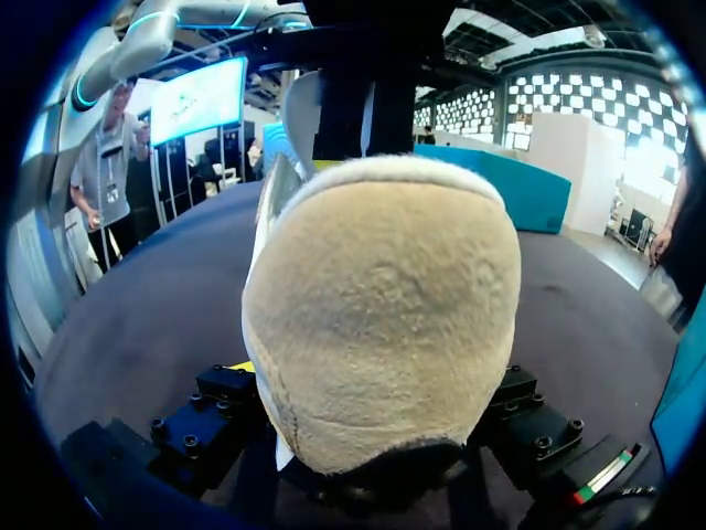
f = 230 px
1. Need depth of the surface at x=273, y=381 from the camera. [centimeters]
5.1
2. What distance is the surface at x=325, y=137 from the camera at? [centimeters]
9.5
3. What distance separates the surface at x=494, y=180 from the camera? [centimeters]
34.3
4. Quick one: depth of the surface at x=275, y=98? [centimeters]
418.1
